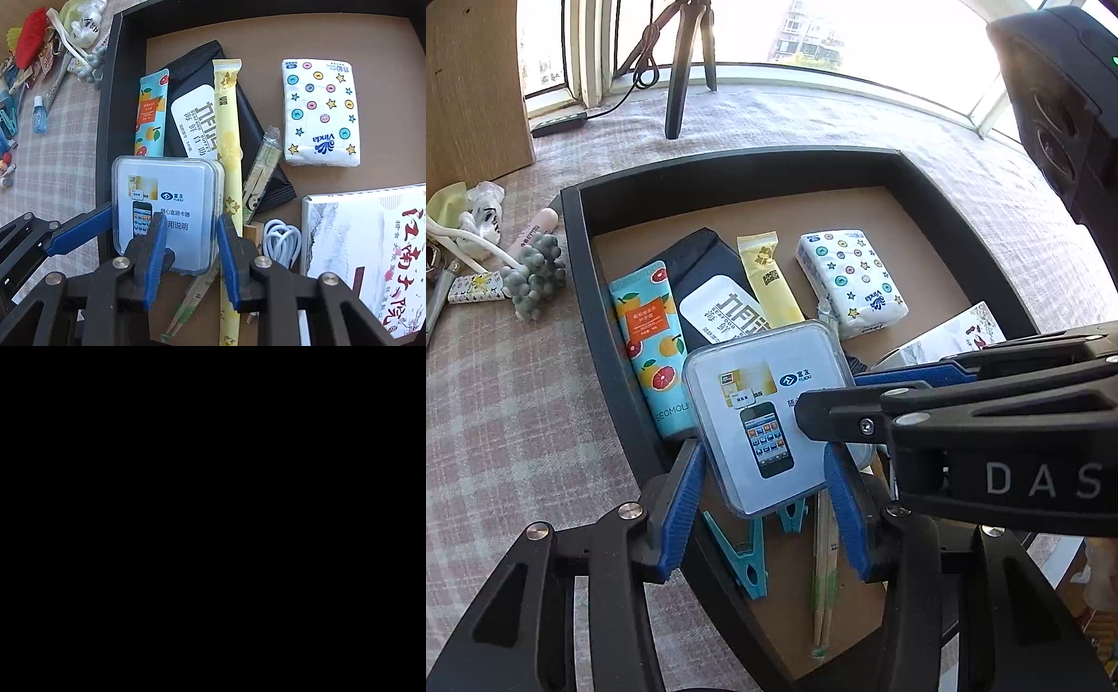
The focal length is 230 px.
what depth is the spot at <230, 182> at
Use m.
0.139 m.
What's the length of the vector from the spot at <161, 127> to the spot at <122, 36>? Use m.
0.094 m.
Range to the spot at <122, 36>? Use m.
0.162 m.
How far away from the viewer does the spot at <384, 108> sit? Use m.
0.138 m.
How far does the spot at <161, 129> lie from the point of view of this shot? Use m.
0.169 m.
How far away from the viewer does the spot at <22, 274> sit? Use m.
0.089 m.
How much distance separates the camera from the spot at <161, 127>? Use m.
0.169 m.
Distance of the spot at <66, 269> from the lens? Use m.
0.225 m.
